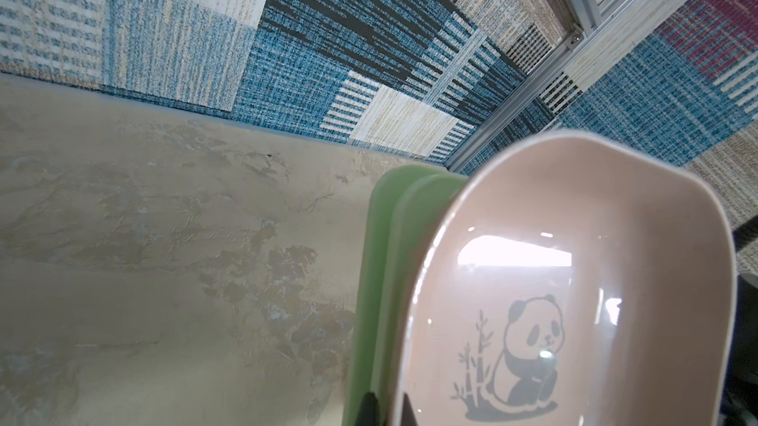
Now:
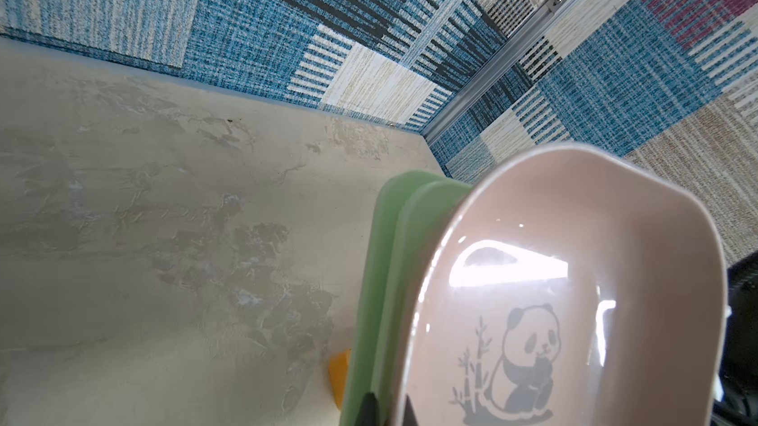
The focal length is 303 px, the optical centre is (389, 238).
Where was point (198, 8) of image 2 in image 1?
[248, 62]
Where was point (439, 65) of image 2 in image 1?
[460, 101]
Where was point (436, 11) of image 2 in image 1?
[456, 54]
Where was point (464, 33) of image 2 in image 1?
[484, 73]
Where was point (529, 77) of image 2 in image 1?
[550, 110]
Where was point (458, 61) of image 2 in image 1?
[479, 97]
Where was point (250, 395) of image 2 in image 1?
[277, 403]
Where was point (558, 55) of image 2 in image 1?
[578, 89]
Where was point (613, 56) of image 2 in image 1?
[634, 88]
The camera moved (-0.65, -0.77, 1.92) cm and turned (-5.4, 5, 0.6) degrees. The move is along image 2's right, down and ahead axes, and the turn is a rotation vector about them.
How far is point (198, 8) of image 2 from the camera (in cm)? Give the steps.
Match in image 1: (248, 62)
Lens distortion: small, but non-square pixels can throw off triangulation
Depth: about 32.4 cm
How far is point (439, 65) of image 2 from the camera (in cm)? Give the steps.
Match in image 1: (460, 101)
Lens distortion: small, but non-square pixels can throw off triangulation
Depth: about 59.5 cm
